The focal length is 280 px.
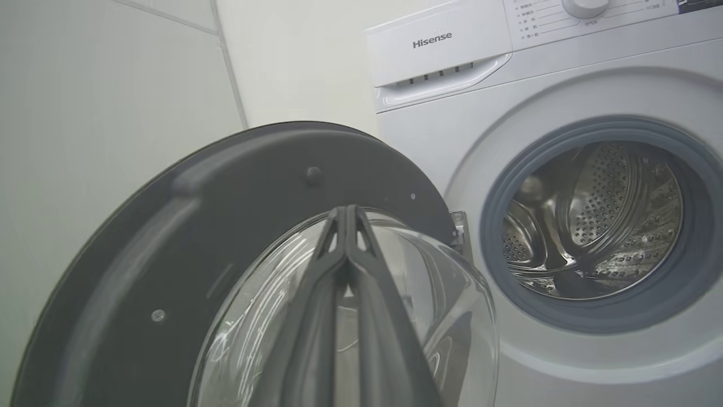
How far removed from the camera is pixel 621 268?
41.8cm

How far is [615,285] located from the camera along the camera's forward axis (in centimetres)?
42.5

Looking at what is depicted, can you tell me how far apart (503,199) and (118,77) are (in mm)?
957

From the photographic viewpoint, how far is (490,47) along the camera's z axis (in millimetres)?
389

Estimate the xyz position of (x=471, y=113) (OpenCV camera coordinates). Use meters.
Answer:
(0.167, -0.121, 0.406)

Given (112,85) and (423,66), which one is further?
(112,85)

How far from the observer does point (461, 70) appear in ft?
1.330

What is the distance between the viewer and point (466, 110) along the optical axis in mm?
408

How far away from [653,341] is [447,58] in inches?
21.22

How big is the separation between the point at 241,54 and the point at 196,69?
22.6 cm

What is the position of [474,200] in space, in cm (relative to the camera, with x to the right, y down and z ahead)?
(18.7, 0.9, 44.8)

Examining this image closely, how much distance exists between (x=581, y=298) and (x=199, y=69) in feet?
3.950

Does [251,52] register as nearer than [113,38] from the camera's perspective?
No

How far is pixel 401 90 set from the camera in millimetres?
441

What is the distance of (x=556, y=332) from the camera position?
443 mm

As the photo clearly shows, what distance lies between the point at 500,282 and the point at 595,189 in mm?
202

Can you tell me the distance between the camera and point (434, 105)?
0.421 m

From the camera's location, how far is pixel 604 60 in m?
0.342

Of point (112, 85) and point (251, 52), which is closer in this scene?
point (112, 85)

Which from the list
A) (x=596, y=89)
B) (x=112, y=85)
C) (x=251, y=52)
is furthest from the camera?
(x=251, y=52)

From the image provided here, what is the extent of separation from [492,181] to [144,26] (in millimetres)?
1022

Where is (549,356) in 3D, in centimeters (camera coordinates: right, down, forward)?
(32.4, 27.5, 45.4)

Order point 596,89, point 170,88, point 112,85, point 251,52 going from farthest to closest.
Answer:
point 251,52 → point 170,88 → point 112,85 → point 596,89
